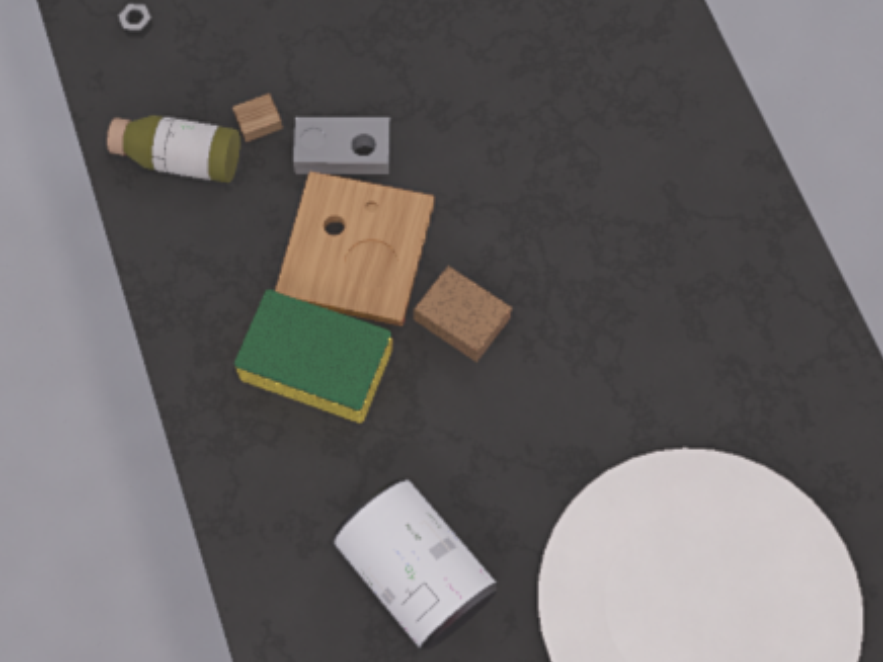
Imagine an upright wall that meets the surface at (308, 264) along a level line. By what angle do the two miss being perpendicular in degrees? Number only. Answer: 0
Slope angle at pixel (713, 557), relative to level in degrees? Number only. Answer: 0
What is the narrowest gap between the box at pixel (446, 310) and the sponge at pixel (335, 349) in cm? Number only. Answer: 3.0
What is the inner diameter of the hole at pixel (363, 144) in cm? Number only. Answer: 2.2
